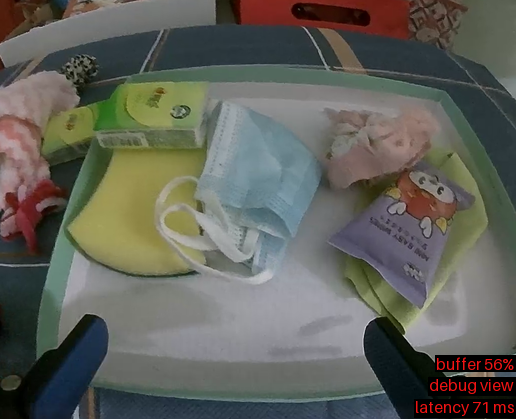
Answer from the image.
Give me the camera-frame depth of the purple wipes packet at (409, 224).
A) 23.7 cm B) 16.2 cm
B
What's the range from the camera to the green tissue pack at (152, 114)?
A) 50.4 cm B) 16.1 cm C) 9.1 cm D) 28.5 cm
B
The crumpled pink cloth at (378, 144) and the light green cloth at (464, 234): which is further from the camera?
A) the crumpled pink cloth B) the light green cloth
B
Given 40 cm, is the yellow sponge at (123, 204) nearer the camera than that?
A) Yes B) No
A
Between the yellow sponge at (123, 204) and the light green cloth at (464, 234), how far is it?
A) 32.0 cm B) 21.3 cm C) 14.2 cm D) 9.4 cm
B
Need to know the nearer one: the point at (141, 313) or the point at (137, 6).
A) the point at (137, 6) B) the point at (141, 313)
B
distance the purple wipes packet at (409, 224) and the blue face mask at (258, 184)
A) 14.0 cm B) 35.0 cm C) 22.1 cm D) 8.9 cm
D
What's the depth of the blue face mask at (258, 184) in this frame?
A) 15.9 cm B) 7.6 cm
A
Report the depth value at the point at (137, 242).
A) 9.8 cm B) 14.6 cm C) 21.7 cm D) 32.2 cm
B
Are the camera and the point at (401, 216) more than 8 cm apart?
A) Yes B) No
A
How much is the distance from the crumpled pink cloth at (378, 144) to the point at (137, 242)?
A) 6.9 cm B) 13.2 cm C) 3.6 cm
B
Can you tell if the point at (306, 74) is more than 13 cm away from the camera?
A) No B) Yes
B
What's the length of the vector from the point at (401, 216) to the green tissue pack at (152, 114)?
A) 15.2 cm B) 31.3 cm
A
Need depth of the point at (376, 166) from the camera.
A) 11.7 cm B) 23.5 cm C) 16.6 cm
C
